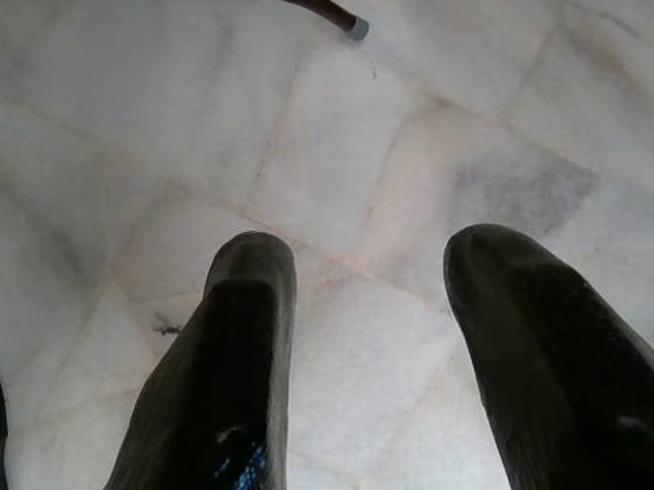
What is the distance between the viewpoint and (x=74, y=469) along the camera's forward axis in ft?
2.003

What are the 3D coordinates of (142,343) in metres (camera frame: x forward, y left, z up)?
(0.629, 0.223, -0.120)

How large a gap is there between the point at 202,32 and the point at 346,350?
446mm

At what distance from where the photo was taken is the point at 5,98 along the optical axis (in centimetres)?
64.5

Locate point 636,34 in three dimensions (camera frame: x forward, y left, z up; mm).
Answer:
(727, -417, 285)

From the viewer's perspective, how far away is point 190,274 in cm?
64.1

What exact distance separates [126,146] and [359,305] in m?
0.354

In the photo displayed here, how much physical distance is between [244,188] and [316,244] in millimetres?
114

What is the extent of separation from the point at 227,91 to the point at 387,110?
0.207 m

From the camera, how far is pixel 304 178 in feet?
2.175

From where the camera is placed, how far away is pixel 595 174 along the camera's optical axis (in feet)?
2.288

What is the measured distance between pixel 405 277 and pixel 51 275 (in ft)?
1.427

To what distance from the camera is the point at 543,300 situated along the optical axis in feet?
0.236

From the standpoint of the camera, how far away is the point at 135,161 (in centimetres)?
64.9

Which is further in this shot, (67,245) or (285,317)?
(67,245)

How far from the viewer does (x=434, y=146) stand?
681mm

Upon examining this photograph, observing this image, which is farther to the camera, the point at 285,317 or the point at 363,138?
the point at 363,138

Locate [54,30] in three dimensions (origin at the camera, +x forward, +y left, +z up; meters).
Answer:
(0.659, 0.354, 0.279)

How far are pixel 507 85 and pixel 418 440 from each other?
0.465 metres

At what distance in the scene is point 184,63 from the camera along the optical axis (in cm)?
66.5
